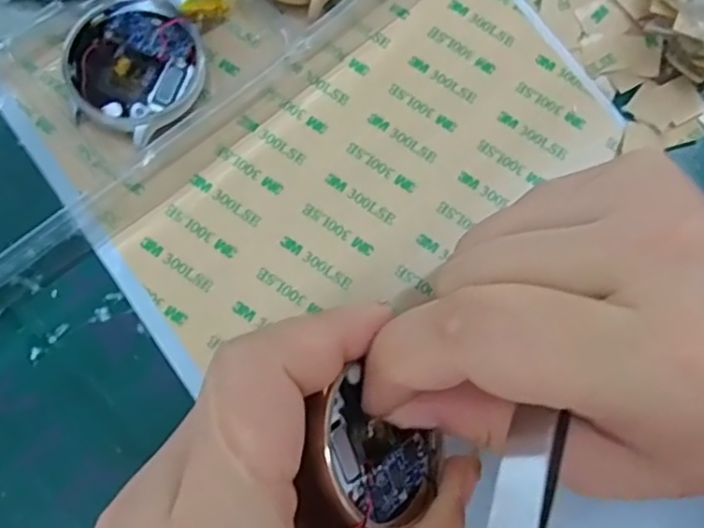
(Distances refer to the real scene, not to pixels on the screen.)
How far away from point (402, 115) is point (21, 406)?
0.152 m

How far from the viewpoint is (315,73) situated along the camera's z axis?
227 mm

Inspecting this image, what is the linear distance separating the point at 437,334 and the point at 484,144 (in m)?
0.107

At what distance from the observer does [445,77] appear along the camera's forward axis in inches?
9.04

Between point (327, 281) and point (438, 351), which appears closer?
point (438, 351)

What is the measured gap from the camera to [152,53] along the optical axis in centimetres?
21.5

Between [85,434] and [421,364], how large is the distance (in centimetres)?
11.1

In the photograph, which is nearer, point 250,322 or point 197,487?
point 197,487

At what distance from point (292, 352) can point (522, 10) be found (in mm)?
164

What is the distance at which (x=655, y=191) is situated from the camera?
0.144 meters

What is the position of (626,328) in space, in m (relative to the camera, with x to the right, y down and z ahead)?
(0.052, 0.013, 0.127)

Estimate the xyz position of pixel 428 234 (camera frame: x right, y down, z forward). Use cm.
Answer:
(2.5, -0.9, 21.6)

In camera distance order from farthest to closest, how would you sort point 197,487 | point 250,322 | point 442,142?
1. point 442,142
2. point 250,322
3. point 197,487

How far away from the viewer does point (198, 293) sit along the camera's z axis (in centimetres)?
20.3

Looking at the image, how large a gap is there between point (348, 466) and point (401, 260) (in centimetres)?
8.1

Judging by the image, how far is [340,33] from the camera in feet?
0.757

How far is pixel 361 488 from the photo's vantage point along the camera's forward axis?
0.499ft

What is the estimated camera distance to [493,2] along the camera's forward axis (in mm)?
238

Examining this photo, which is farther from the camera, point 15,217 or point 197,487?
point 15,217

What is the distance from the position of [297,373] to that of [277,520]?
0.029 m

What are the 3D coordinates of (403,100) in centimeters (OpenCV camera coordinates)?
(1.7, -5.5, 22.7)

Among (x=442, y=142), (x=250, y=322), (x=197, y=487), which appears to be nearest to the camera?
(x=197, y=487)

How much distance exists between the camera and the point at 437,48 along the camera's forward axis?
232mm
